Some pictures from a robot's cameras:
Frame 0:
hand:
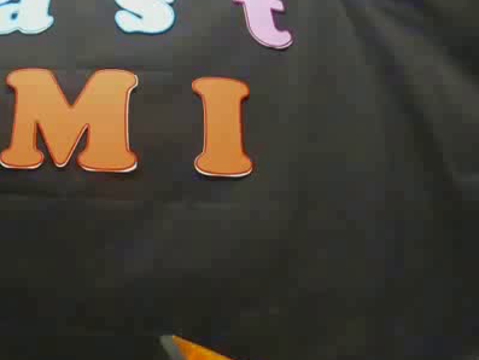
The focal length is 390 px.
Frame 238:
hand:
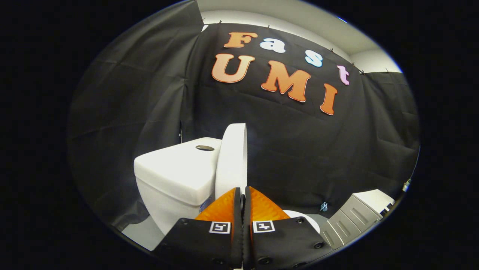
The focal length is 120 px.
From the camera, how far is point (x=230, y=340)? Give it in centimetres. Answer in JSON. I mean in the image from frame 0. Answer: {"answer_cm": 112.4}
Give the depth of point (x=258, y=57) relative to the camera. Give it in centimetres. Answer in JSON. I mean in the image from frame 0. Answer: {"answer_cm": 131.5}
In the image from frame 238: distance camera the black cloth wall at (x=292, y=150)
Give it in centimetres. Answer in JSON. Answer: {"answer_cm": 102.9}
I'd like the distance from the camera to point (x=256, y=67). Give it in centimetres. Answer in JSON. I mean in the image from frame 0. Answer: {"answer_cm": 130.2}
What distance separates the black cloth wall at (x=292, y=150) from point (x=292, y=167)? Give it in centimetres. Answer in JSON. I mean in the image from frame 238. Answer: {"answer_cm": 19.6}
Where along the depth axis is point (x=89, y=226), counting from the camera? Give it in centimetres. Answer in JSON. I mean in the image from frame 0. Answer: {"answer_cm": 105.8}
